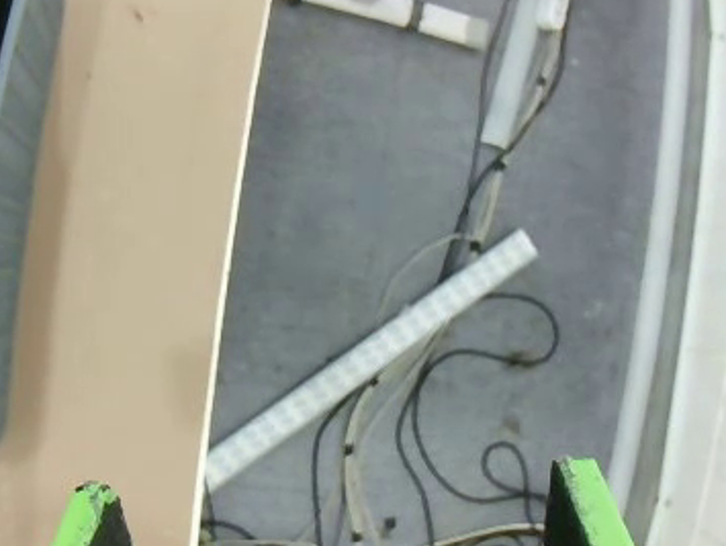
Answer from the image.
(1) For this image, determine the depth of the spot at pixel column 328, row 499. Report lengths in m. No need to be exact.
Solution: 1.34 metres.
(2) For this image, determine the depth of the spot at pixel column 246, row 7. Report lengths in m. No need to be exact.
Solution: 0.42 metres.
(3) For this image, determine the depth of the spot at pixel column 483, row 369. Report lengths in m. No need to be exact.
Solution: 1.42 metres.
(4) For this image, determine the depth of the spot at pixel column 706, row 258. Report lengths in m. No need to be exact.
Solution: 1.42 metres.
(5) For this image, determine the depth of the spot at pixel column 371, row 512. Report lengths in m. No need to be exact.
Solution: 1.36 metres.
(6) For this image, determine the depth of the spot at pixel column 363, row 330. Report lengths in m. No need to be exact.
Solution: 1.37 metres.
